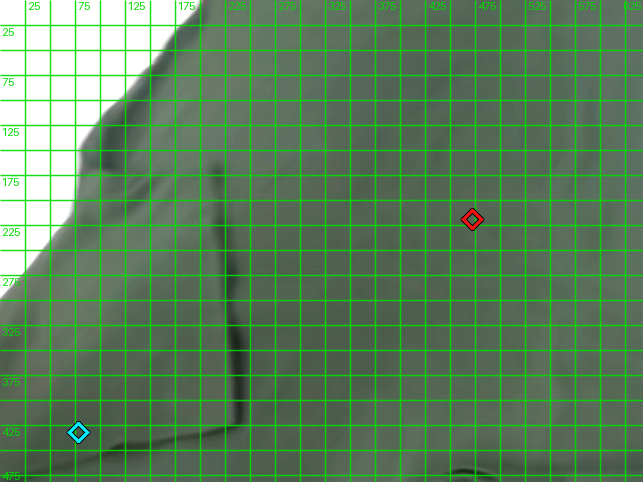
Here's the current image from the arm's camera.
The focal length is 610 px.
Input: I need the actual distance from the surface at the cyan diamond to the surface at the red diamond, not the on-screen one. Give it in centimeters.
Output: Approx. 24.8 centimetres
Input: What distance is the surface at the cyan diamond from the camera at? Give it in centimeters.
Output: Approx. 34.1 centimetres
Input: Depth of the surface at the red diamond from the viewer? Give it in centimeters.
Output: Approx. 33.4 centimetres
